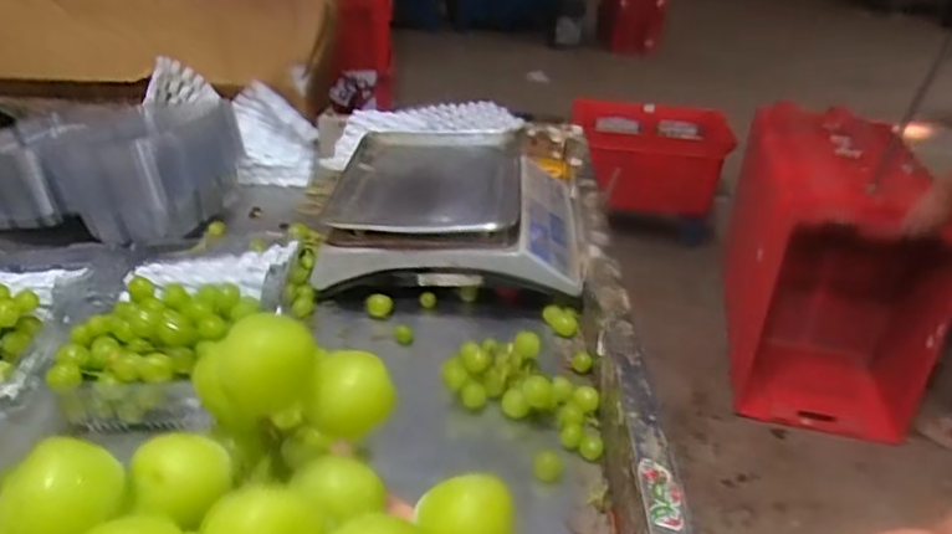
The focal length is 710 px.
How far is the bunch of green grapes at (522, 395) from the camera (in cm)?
72.2
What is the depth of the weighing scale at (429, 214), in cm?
97.1
